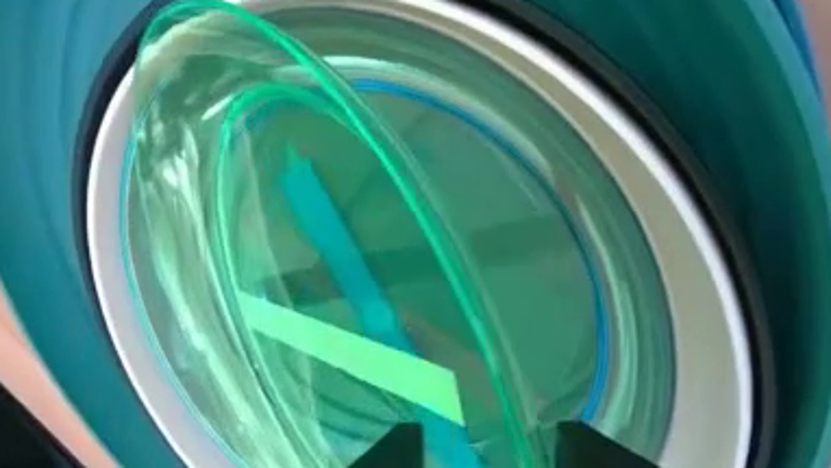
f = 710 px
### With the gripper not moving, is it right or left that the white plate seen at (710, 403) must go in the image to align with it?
Left

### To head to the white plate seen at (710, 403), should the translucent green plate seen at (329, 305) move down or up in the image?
Down

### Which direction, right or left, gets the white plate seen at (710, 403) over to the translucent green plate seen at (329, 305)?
Left

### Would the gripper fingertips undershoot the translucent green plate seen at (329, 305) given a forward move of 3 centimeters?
Yes

